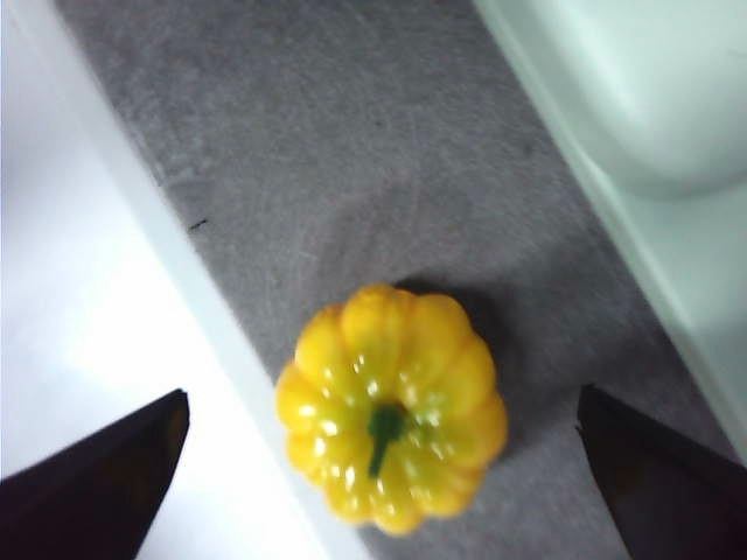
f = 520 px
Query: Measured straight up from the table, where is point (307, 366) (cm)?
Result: 5 centimeters
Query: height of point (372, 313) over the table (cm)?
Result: 4 centimeters
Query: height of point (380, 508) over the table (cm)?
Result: 5 centimeters
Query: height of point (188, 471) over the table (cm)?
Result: 0 centimeters
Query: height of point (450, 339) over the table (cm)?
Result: 4 centimeters
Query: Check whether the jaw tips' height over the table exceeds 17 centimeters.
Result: nope
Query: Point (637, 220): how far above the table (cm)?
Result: 5 centimeters
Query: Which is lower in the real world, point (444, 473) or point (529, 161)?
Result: point (529, 161)
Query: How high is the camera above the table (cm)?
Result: 21 centimeters
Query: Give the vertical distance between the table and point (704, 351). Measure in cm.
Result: 5 centimeters
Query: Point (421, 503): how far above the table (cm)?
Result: 5 centimeters
